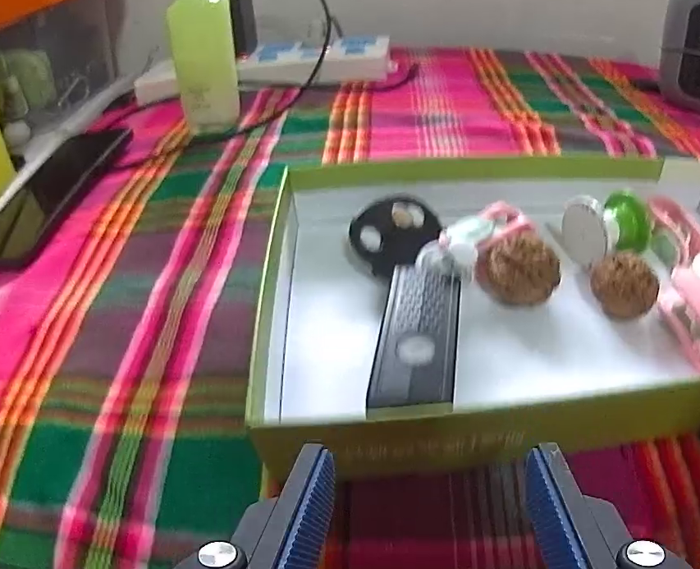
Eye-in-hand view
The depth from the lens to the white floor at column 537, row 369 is 180 mm.
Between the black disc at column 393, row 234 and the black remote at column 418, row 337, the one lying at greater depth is the black disc.
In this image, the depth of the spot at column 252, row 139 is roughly 359 mm.
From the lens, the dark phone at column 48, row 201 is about 306 mm away.
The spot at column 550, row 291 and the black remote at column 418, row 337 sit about 63 mm from each other.
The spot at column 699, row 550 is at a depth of 117 mm.
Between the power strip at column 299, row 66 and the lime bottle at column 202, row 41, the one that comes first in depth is the lime bottle.
